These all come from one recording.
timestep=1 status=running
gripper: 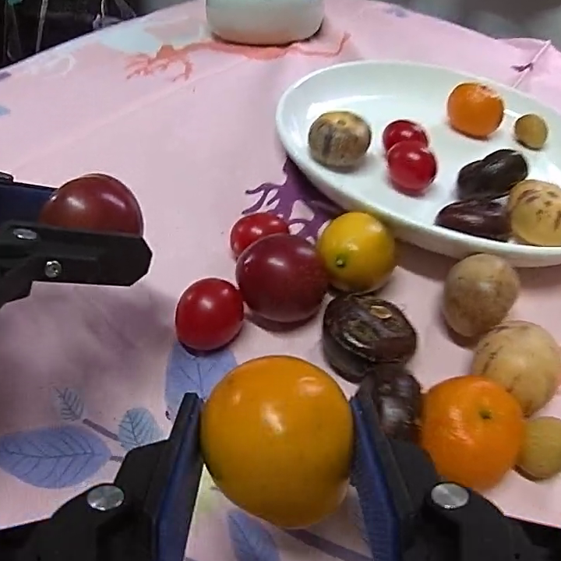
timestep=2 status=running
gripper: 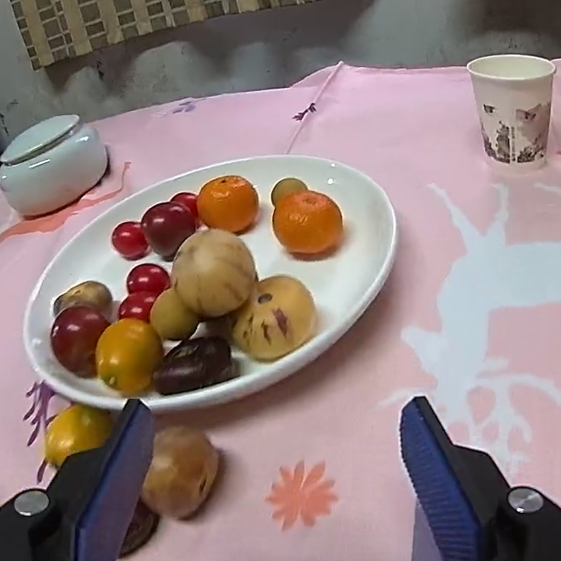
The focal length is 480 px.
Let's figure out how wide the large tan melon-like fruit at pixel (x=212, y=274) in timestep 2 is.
approx. 4.2 cm
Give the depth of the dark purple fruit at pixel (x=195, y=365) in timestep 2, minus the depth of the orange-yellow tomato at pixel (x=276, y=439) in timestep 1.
12.7 cm
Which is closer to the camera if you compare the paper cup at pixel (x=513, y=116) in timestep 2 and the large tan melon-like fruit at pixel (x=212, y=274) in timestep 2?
the large tan melon-like fruit
